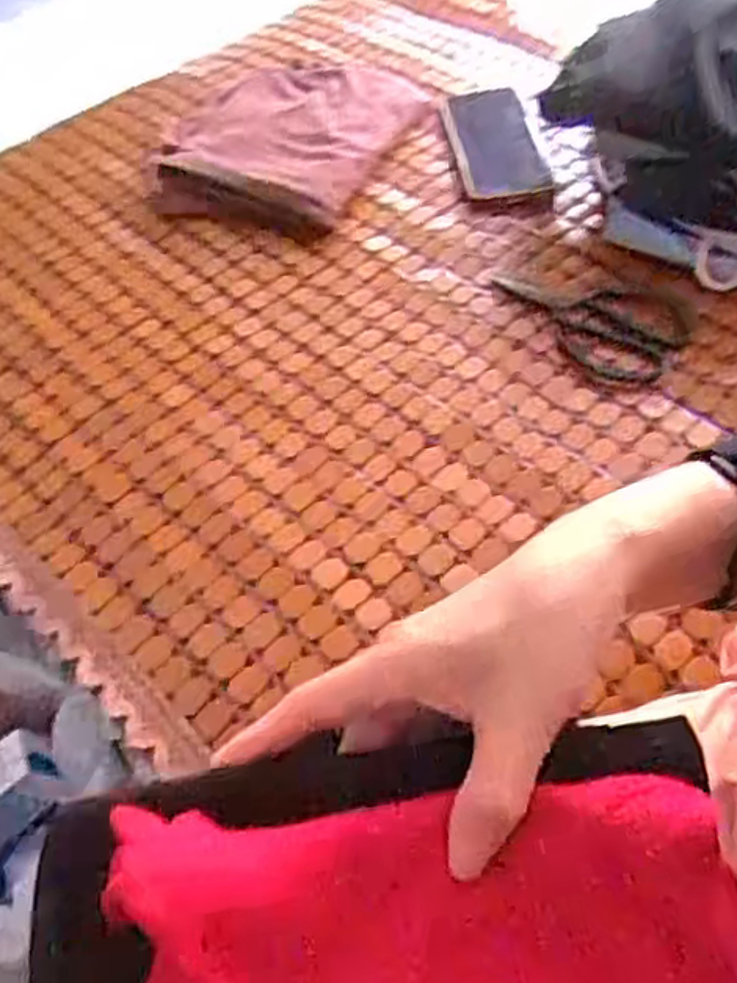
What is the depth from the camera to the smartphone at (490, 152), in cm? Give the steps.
Opposite edges: (478, 90), (512, 202)
True size across the line of sight ≈ 10.8 cm
Size in pixels = √((512 − 478)² + (202 − 90)²) = 117 px
Focal length ≈ 920 px
Depth = focal length × true size ÷ size in pixels = 920 × 10.8 ÷ 117 = 84.9 cm
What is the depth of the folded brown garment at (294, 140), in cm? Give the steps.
Opposite edges: (159, 148), (395, 147)
True size across the line of sight ≈ 22.3 cm
Size in pixels = √((395 − 159)² + (148 − 147)²) = 236 px
Depth = focal length × true size ÷ size in pixels = 920 × 22.3 ÷ 236 = 86.9 cm
